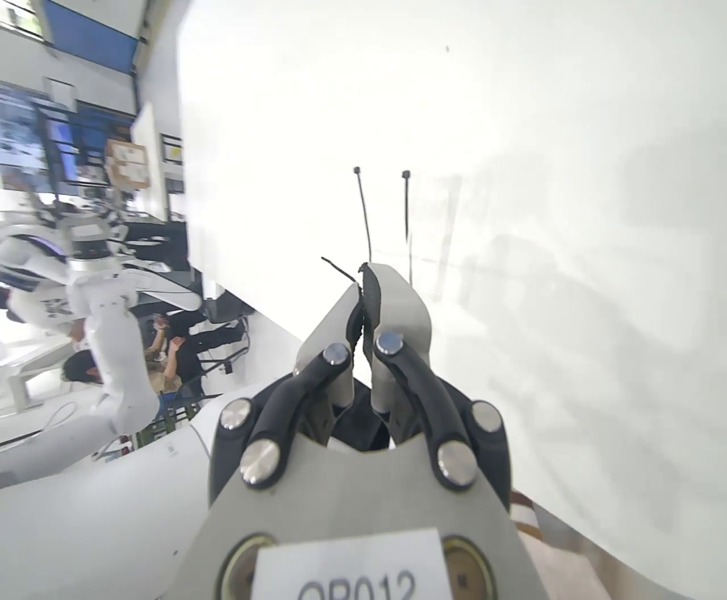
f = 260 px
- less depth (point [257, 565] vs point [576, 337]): point [257, 565]
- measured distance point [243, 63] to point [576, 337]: 54.9 cm
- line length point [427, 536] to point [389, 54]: 29.4 cm
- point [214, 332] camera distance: 220.9 cm
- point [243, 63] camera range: 39.1 cm
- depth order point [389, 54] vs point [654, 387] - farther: point [389, 54]
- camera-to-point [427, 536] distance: 4.7 cm
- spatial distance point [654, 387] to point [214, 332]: 264.9 cm
